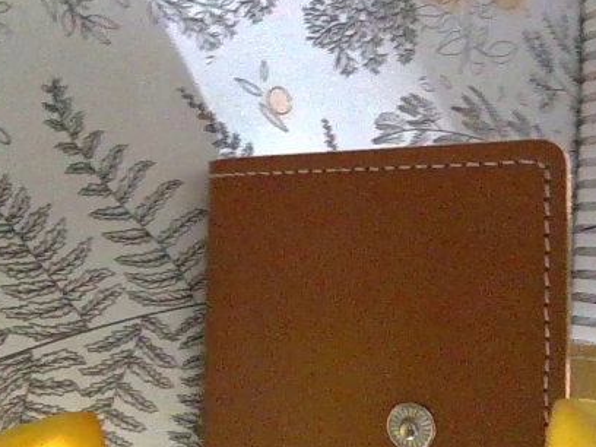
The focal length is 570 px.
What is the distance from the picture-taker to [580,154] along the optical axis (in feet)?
0.81

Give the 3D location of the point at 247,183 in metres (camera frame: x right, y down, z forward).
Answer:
(-0.011, -0.009, 0.123)

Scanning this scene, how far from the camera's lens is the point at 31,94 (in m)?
0.11

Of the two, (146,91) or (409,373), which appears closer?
(409,373)

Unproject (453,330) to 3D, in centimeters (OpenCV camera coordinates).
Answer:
(2.9, 2.0, 10.5)

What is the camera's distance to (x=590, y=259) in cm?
23.4

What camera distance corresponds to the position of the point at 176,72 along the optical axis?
0.436 feet

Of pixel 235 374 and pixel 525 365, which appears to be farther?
pixel 235 374

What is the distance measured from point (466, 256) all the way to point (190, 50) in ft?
0.26

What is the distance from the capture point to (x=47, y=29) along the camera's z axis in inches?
4.56

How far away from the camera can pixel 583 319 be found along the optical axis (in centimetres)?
23.2

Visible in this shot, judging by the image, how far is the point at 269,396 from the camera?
0.12 meters

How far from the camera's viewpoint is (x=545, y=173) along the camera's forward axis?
0.10 m

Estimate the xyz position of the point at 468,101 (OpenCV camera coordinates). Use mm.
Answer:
(61, -43, 201)

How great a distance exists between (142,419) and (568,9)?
0.24 metres

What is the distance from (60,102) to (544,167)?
0.10 m

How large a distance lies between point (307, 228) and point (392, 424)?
0.138 ft

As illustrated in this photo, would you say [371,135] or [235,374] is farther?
[371,135]

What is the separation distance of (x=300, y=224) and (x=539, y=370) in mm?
53

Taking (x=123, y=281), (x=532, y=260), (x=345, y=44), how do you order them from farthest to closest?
1. (x=345, y=44)
2. (x=123, y=281)
3. (x=532, y=260)

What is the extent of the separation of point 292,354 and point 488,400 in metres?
0.04

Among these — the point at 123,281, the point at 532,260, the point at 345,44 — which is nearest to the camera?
the point at 532,260

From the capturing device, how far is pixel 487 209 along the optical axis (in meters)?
0.10
